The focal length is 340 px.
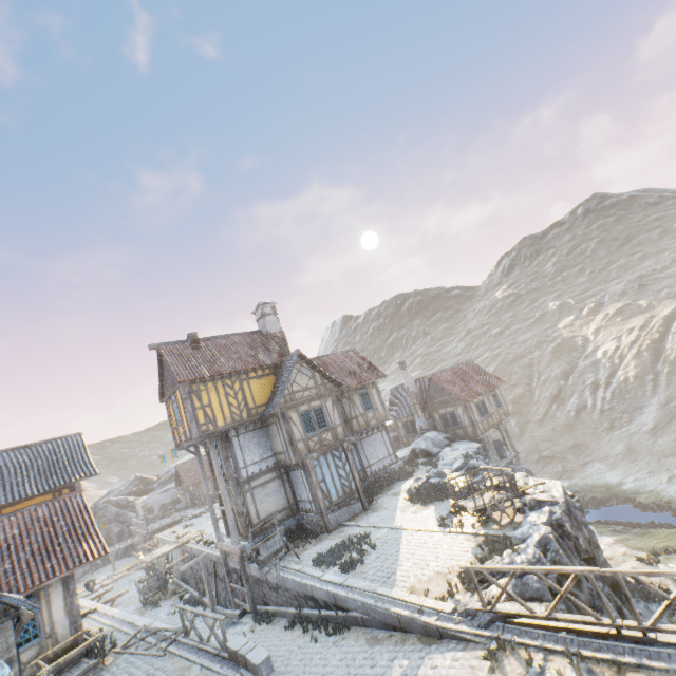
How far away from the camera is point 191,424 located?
17719 mm

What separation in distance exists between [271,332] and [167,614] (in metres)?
20.6

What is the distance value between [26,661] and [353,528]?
13.4 metres

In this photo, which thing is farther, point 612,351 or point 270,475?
point 612,351

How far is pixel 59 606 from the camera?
1370 cm

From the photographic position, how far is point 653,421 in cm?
3616

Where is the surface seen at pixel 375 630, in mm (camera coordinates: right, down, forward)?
(1153, 8978, 10391)

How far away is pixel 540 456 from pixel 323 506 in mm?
34697

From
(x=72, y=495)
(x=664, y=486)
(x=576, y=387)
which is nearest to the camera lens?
(x=72, y=495)

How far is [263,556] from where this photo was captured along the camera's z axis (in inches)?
637

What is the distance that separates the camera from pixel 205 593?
900 inches

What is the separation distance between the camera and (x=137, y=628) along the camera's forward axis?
14.0 meters

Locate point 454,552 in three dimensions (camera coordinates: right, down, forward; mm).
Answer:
(4049, 7457, 11727)

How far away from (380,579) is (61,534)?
14232 mm

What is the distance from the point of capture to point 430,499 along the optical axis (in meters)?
17.1

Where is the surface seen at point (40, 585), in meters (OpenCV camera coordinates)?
(-11.72, 9.76, 13.32)

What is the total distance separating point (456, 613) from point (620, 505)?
99.2 ft

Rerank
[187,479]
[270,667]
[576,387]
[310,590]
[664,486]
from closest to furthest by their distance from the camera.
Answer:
[270,667], [310,590], [664,486], [187,479], [576,387]

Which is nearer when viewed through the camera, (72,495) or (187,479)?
(72,495)

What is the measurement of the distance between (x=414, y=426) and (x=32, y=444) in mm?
29072

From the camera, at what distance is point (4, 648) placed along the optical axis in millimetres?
9242

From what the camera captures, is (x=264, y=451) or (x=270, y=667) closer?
(x=270, y=667)

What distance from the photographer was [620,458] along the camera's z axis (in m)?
34.8
